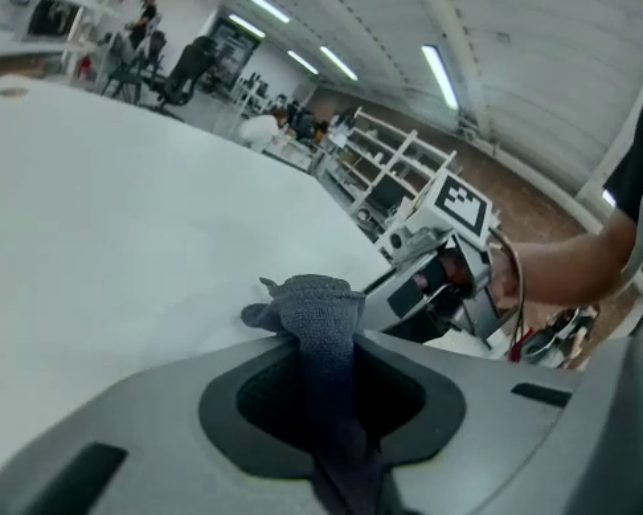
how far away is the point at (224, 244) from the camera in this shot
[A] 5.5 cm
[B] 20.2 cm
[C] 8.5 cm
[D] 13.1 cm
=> [B] 20.2 cm
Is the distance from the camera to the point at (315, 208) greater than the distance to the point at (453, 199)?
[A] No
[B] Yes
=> [B] Yes
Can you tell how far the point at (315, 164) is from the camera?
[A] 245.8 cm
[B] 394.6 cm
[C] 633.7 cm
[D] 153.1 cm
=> [B] 394.6 cm
